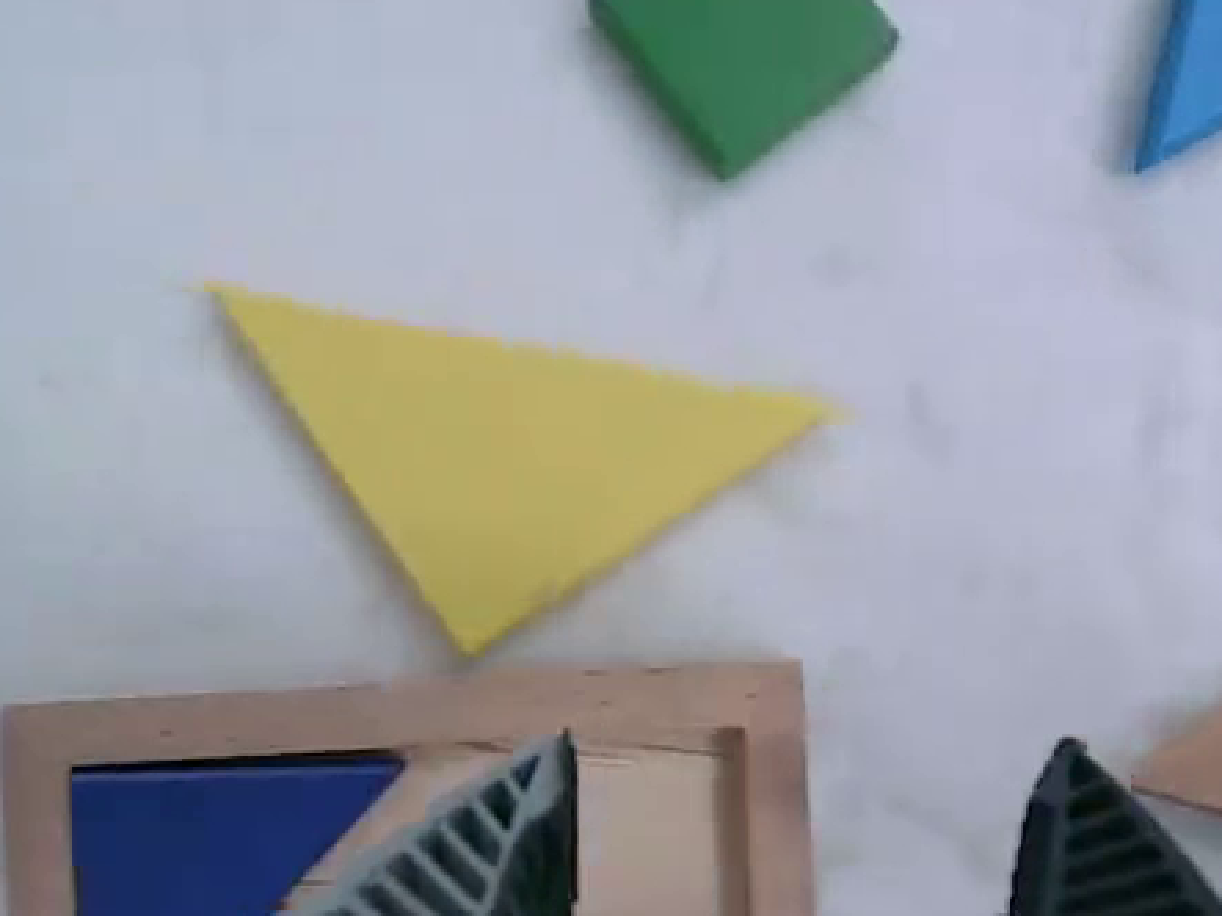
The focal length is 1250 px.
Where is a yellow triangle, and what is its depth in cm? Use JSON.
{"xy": [514, 467], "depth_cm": 18.3}
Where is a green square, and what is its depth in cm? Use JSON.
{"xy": [746, 26], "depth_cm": 17.9}
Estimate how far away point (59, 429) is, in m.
0.187
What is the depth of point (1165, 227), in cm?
18.8
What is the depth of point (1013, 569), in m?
0.189
